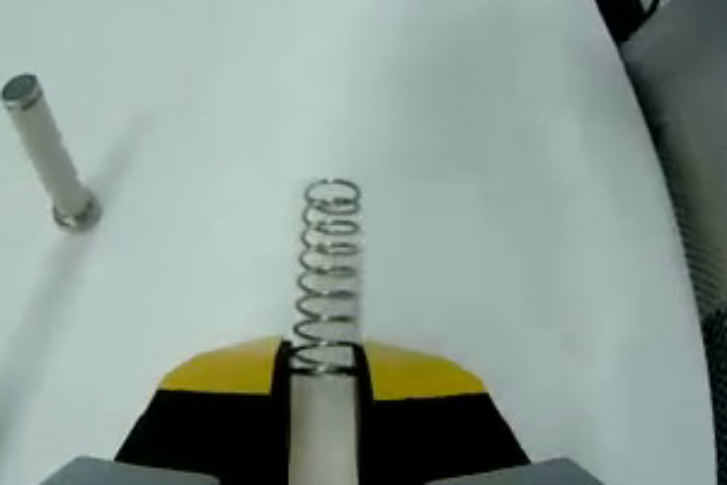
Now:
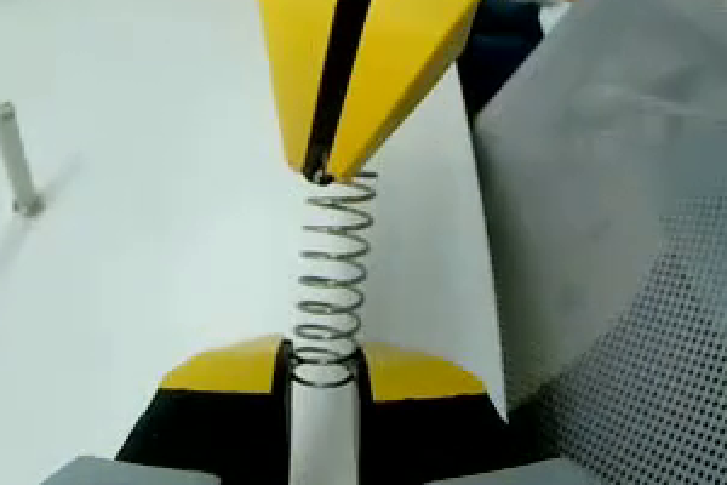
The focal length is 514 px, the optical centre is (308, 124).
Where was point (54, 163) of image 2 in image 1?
[105, 135]
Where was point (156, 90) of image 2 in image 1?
[233, 11]
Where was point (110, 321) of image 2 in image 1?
hidden
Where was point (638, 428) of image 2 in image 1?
out of view
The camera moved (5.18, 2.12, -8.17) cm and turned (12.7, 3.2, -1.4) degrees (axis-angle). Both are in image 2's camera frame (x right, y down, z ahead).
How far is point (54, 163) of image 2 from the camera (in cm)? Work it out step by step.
In image 1: (105, 135)
Lens distortion: too large to triangulate
Depth by eye ≈ 25.8 cm
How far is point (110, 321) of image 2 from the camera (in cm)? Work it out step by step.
In image 1: hidden, so can't triangulate
Depth by eye ≈ 18.4 cm
